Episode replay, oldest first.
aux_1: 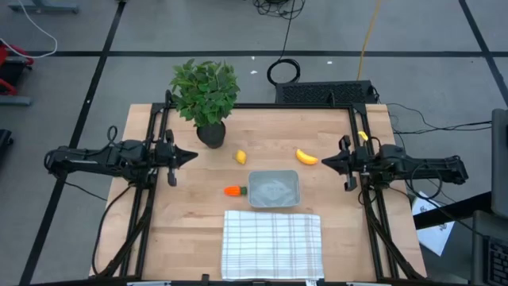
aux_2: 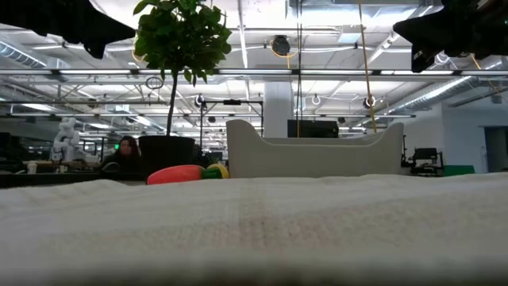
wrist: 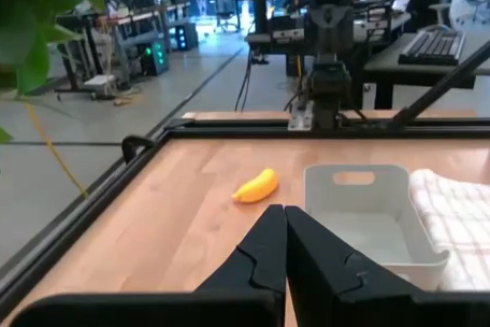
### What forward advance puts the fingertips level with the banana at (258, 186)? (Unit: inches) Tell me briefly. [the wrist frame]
16.1 in ahead.

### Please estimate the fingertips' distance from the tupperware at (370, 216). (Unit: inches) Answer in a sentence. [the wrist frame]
I estimate 16.3 in.

